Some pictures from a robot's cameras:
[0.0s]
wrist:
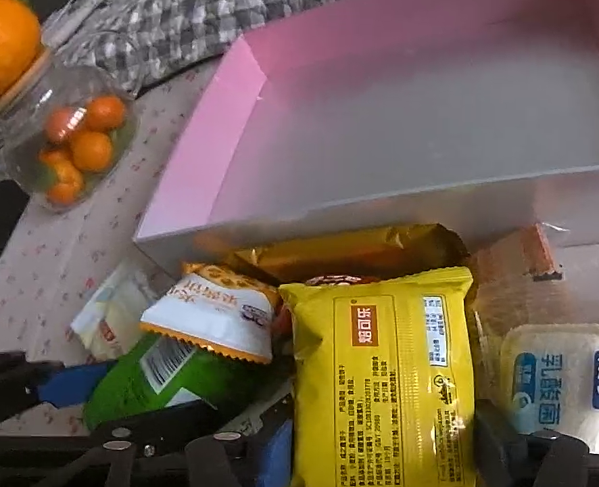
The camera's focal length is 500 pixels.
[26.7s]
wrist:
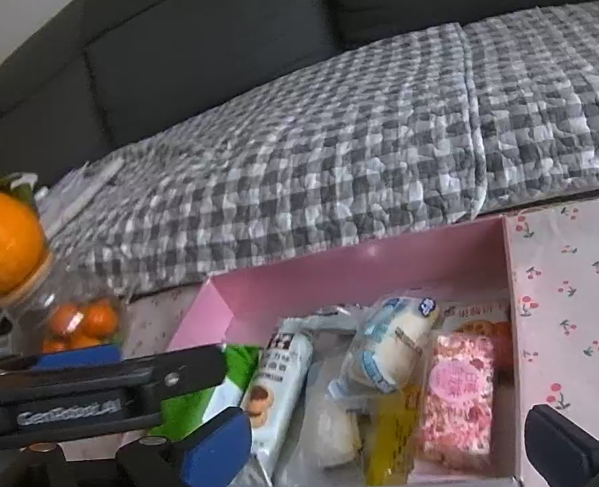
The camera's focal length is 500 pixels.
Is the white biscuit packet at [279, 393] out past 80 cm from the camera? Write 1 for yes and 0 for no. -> 0
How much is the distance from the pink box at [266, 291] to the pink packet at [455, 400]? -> The vector from the pink box at [266, 291] to the pink packet at [455, 400] has a length of 22.4 cm.
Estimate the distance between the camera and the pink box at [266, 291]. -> The z-distance from the camera to the pink box at [266, 291] is 41.7 cm.
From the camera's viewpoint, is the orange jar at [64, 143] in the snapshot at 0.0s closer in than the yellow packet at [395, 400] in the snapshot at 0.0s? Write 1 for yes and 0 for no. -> 0
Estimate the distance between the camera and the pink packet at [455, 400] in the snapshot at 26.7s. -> The range from the camera to the pink packet at [455, 400] in the snapshot at 26.7s is 22.0 cm.
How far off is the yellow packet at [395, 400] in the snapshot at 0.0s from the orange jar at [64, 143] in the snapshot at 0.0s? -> From the orange jar at [64, 143] in the snapshot at 0.0s to the yellow packet at [395, 400] in the snapshot at 0.0s it is 40.2 cm.
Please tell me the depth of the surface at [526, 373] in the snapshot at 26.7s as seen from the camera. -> Looking through the camera, the surface at [526, 373] in the snapshot at 26.7s is about 26.4 cm away.
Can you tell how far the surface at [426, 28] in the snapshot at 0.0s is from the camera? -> In camera coordinates, the surface at [426, 28] in the snapshot at 0.0s has a depth of 31.9 cm.
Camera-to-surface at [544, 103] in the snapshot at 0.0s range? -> The distance between the lens and the surface at [544, 103] in the snapshot at 0.0s is 24.2 cm.
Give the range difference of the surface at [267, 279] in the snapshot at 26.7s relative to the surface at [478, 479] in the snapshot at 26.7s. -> Taking the surface at [478, 479] in the snapshot at 26.7s as the reference, the surface at [267, 279] in the snapshot at 26.7s is farther away by 22.8 cm.
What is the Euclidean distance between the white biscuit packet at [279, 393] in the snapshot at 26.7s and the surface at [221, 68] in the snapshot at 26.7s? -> Straight-line distance, the white biscuit packet at [279, 393] in the snapshot at 26.7s to the surface at [221, 68] in the snapshot at 26.7s: 77.9 cm.
